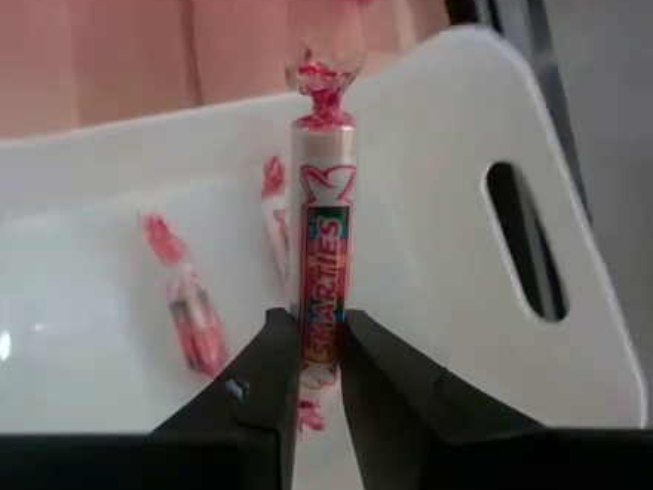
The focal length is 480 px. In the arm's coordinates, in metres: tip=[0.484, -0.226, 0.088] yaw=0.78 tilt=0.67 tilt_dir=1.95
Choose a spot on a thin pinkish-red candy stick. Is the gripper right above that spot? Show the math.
Thin pinkish-red candy stick: at (322, 213)
Spot straight below the gripper: (329, 337)
Error right in the picture ~ -0.009 m
Error up in the picture ~ 0.020 m
Picture right, in the arm's axes = (cos(yaw), sin(yaw)) = (cos(0.78), sin(0.78)) = (0.711, 0.703)
Picture up, in the arm's axes = (-sin(yaw), cos(yaw)) = (-0.703, 0.711)
Move = error right * picture right + error up * picture up = -0.009 * (0.711, 0.703) + 0.020 * (-0.703, 0.711) = (-0.020, 0.008) m
Goal = tip + move = (0.484, -0.226) + (-0.020, 0.008) = (0.464, -0.218) m
Distance to move = sqrt((-0.020)**2 + 0.008**2) = 0.022 m
Lined up (within 0.02 m)? 0.022 >= 0.02, so no
